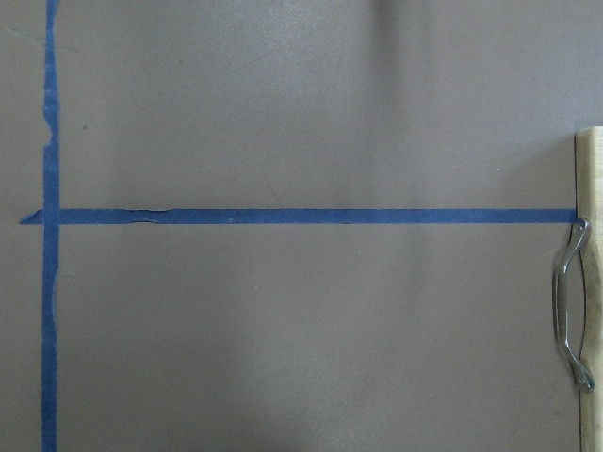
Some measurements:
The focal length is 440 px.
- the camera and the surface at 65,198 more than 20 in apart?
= no
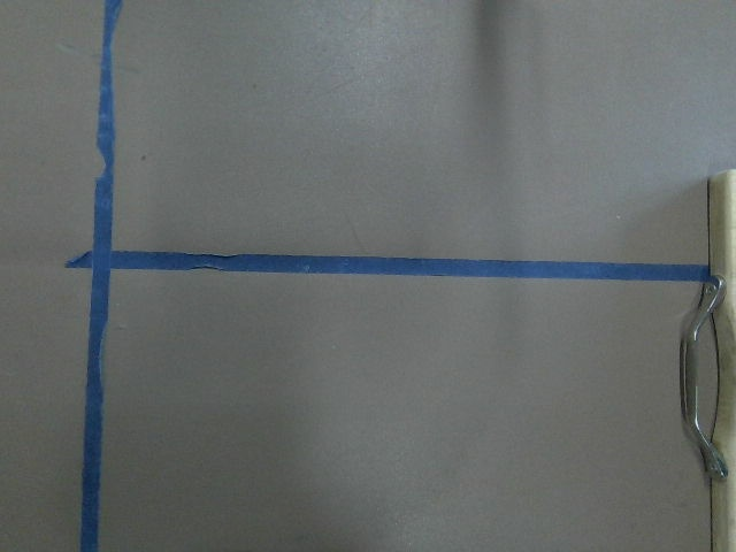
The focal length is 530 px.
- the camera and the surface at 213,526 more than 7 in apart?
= yes
